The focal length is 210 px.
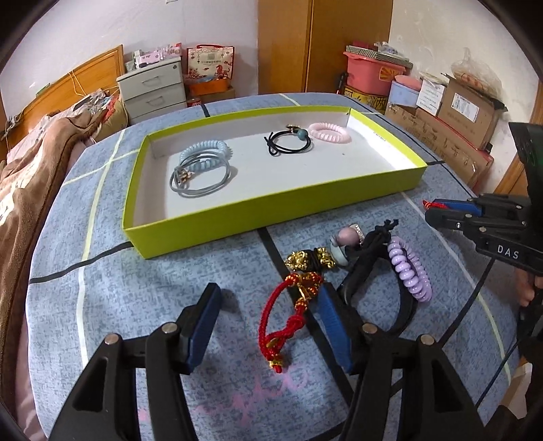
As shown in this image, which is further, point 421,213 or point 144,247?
point 421,213

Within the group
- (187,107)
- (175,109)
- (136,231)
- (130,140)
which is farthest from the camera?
(187,107)

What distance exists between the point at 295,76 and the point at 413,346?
49.28 inches

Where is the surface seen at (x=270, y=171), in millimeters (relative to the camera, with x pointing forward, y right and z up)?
(191, 2, 58)

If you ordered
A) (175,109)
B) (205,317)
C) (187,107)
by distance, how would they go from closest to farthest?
(205,317)
(175,109)
(187,107)

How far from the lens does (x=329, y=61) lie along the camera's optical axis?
77.2 cm

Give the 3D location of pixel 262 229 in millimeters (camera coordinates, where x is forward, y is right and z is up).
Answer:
(153, -5, 3)

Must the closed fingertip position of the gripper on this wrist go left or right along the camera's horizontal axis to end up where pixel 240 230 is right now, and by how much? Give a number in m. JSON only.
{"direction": "left", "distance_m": 0.019}

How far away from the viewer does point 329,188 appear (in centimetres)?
14.0

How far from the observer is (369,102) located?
83.6 cm

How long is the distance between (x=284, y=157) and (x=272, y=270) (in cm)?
12.6

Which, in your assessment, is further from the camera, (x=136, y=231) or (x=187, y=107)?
(x=187, y=107)

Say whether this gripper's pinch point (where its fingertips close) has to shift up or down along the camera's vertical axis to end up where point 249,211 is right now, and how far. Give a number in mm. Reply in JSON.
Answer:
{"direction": "up", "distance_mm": 49}

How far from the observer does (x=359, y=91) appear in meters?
0.824

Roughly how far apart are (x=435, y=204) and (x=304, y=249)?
15.1cm

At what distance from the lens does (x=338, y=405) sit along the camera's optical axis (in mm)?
78

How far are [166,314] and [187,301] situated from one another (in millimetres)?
16

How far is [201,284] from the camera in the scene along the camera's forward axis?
12.5 centimetres

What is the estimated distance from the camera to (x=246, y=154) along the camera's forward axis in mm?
209

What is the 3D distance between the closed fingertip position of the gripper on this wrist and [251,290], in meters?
0.012

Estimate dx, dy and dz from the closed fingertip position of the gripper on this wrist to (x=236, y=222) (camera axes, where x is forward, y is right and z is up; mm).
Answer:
(5, -21, 42)

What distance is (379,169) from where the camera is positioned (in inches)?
8.09

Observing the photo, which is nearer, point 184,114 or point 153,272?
point 153,272

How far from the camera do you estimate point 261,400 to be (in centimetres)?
8.3

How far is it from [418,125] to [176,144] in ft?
2.411

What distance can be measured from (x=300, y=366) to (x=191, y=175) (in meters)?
0.183

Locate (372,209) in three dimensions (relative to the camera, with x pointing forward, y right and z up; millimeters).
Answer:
(169, 92, 22)
